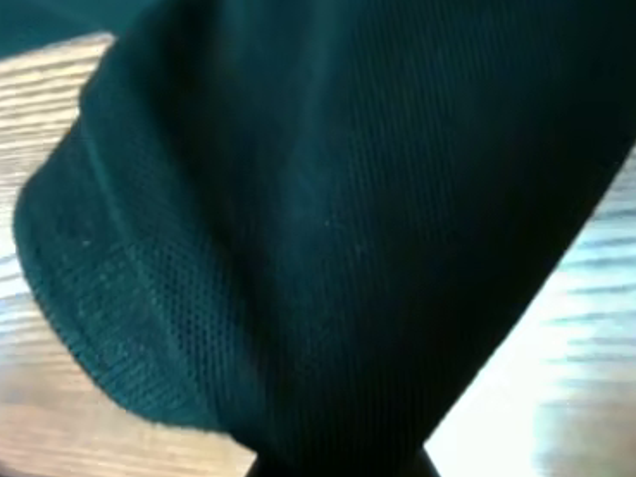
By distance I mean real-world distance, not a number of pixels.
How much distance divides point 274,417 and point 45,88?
18.2 cm

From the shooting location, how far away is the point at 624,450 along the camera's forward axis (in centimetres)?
21.0

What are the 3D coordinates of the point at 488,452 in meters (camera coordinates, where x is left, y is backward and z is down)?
(-0.073, -0.237, 0.091)

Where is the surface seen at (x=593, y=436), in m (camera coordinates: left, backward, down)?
(-0.106, -0.212, 0.076)

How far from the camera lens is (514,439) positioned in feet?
0.747

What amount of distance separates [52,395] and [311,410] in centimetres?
31.2

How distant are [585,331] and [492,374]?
0.041 meters

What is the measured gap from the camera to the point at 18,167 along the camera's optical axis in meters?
0.245

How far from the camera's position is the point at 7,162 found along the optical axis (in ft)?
0.805

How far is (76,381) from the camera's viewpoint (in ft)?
1.065

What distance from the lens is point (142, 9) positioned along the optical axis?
0.176m

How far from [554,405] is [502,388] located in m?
0.020

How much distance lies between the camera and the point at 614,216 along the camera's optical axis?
6.41 inches

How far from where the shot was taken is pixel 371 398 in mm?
87

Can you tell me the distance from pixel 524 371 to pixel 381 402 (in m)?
0.139

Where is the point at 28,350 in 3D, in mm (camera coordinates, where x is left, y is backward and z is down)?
(165, -326, 64)

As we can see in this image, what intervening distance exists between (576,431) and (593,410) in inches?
0.53

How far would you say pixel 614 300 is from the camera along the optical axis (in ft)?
0.583
